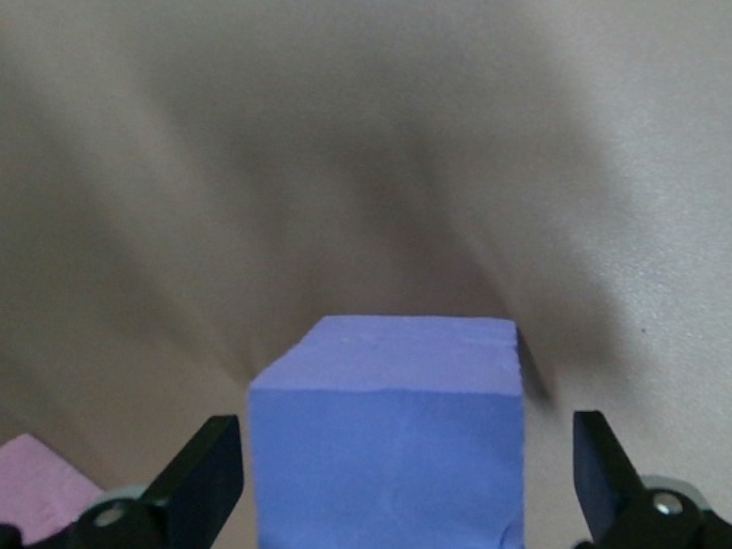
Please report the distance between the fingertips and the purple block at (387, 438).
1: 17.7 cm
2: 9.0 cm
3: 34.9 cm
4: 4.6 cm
4: 4.6 cm
